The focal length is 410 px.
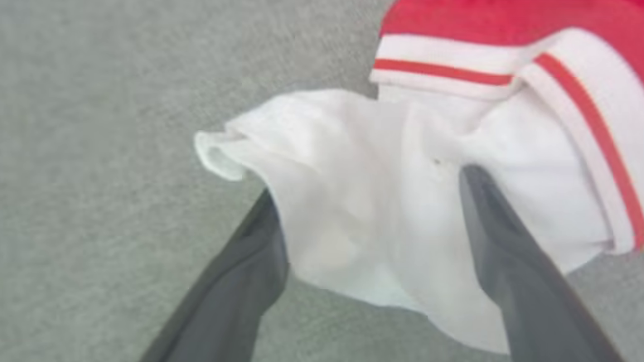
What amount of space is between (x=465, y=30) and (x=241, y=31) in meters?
0.088

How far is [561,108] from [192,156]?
0.416 feet

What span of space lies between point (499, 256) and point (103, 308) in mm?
141

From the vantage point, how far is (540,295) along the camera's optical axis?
2.56 inches

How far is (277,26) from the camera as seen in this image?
0.529 feet

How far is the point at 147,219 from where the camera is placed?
0.524 feet

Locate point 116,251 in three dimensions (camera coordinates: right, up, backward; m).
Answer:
(-0.072, -0.025, -0.160)

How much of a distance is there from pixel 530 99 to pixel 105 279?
15.5 cm

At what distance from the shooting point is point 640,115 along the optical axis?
0.087m

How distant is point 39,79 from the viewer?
0.593 feet

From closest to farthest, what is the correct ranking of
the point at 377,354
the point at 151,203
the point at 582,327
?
the point at 582,327 → the point at 377,354 → the point at 151,203

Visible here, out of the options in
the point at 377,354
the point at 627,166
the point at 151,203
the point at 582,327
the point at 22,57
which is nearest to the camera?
the point at 582,327

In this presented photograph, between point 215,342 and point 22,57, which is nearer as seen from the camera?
point 215,342

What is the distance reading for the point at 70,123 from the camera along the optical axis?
173 mm

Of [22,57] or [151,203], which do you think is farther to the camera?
[22,57]

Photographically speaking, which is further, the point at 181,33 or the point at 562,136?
the point at 181,33

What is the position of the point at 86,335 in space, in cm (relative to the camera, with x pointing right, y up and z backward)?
(-8.1, -5.4, -15.9)

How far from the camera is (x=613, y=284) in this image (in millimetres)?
125

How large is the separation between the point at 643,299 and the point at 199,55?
0.187 metres

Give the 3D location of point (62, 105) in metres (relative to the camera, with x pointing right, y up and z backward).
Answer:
(-0.101, 0.030, -0.176)

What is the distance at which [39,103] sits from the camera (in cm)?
17.8

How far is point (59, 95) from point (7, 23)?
1.94 inches

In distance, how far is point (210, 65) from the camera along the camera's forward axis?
0.164 metres
